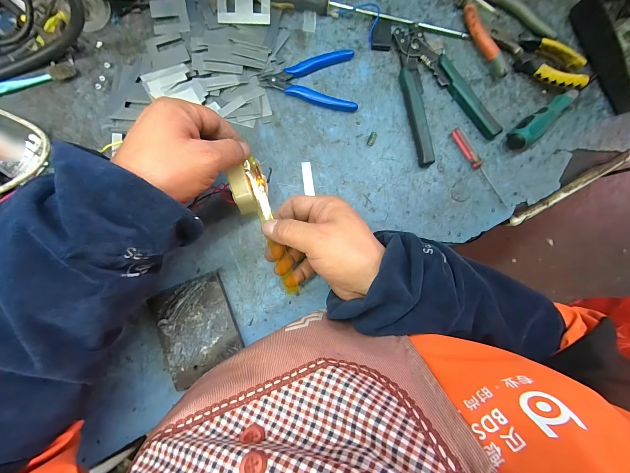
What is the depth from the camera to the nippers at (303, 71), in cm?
36.0
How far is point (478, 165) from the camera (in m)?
0.351
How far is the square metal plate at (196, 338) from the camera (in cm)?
31.8
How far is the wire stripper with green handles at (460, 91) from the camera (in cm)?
36.5
